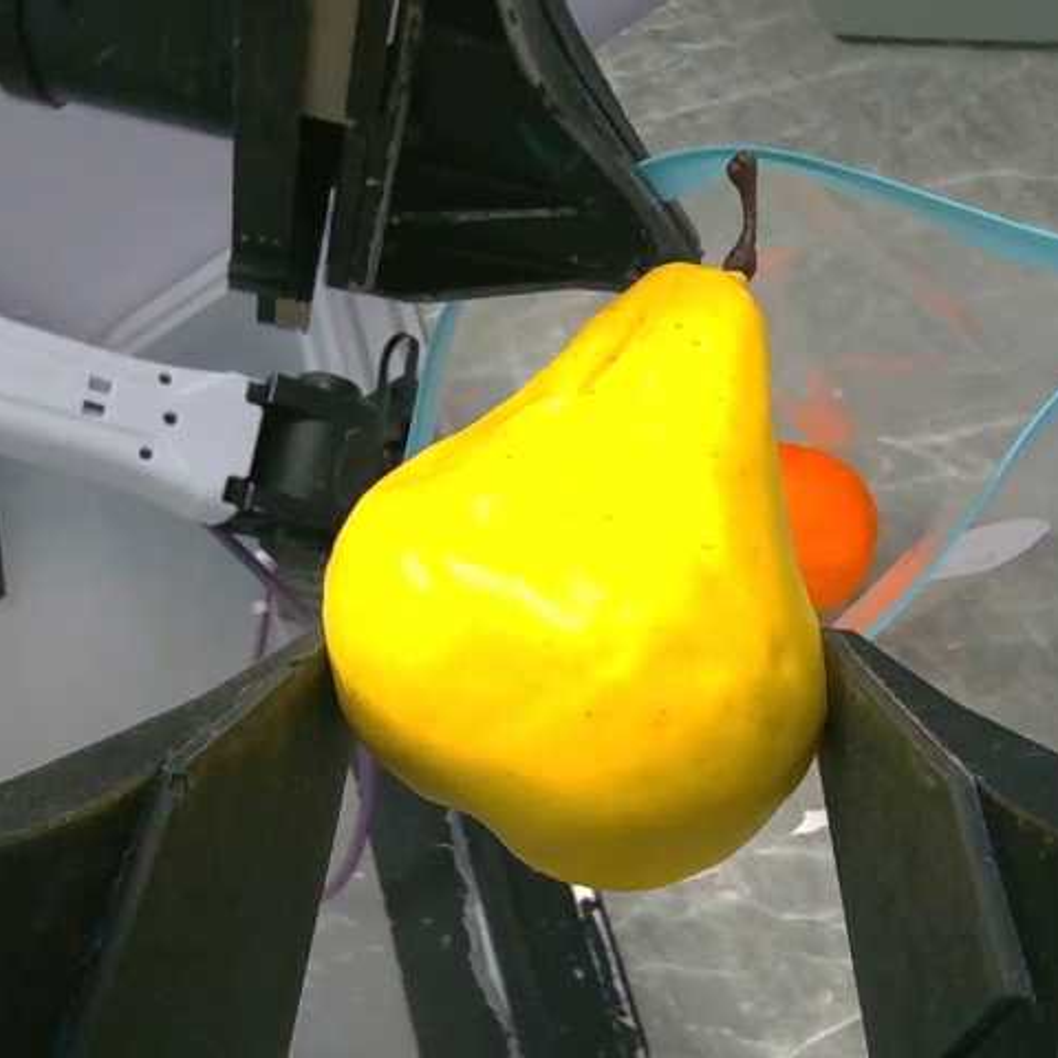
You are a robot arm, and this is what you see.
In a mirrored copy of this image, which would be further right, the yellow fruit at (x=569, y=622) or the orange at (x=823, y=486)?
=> The yellow fruit.
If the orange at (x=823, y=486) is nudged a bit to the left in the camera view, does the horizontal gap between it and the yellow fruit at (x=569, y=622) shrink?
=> Yes.
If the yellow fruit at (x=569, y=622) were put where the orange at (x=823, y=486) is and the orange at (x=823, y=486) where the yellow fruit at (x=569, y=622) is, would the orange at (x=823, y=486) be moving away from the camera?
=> No.
